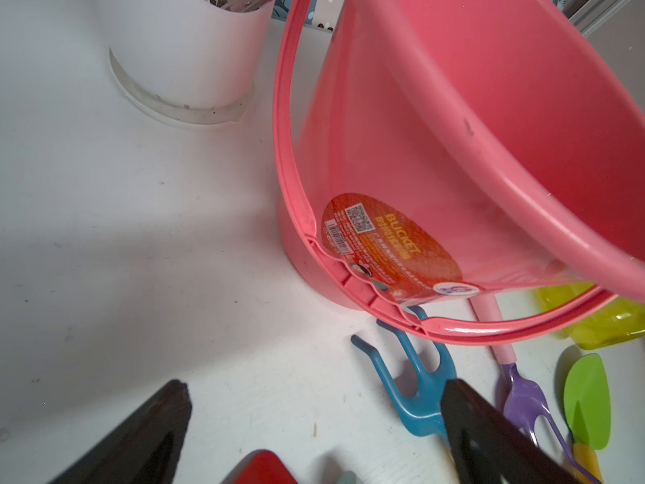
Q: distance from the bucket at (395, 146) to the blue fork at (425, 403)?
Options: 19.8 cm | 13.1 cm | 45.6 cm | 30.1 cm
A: 19.8 cm
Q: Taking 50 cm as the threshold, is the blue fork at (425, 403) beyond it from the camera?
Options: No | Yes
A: No
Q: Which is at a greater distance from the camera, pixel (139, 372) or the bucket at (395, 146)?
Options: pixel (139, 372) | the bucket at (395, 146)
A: pixel (139, 372)
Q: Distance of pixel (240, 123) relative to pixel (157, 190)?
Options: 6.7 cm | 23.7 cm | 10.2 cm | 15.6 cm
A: 10.2 cm
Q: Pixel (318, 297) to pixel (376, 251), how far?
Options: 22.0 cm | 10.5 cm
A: 10.5 cm
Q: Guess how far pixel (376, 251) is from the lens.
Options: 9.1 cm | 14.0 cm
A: 14.0 cm
